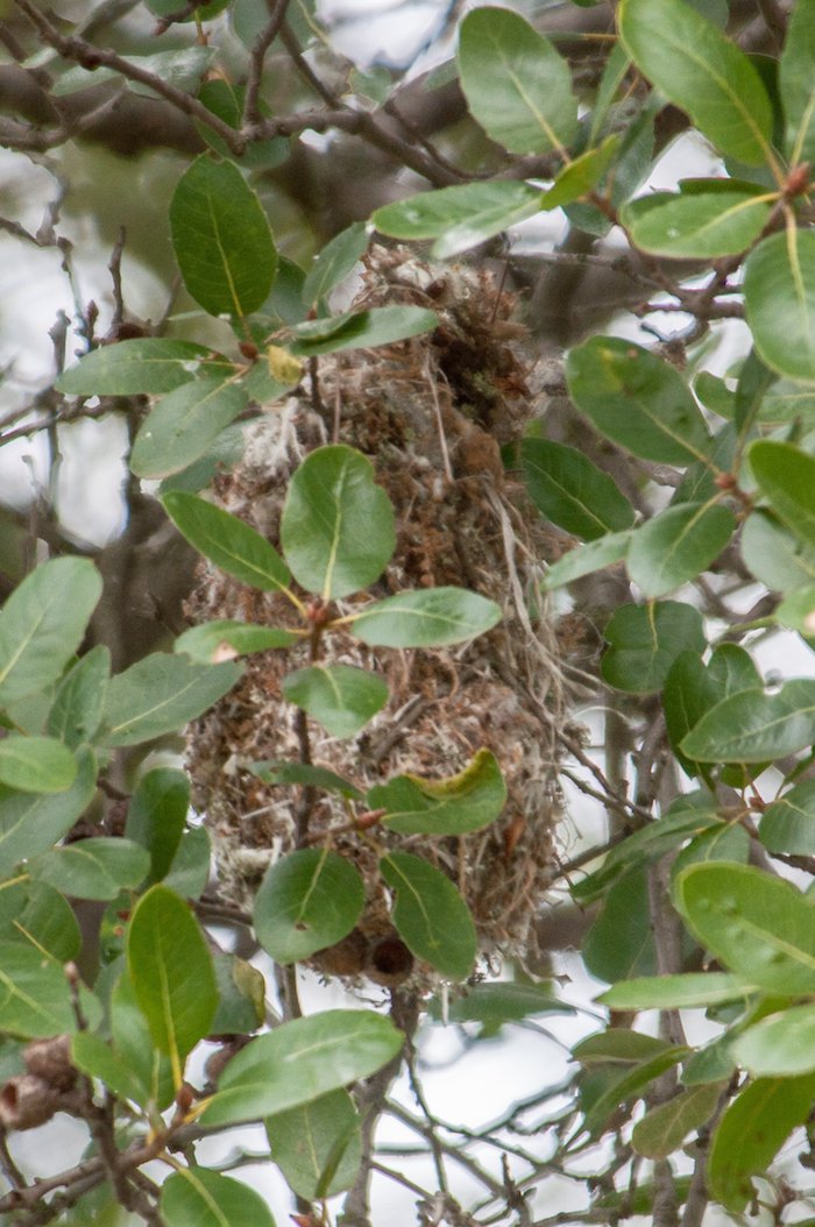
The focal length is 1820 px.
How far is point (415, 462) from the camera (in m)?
0.65
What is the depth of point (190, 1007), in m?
0.47
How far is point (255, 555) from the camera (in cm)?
50.3
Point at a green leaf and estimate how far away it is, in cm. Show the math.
Location: (300, 1064)
Opposite edges: (200, 1118), (391, 1025)
Apparent span = √((391 - 200)² + (1118 - 1025)²) = 212 px
Actual span ≈ 5.4 cm
Depth = focal length · actual span / apparent span = 1820 · 5.4 / 212 = 46.4 cm
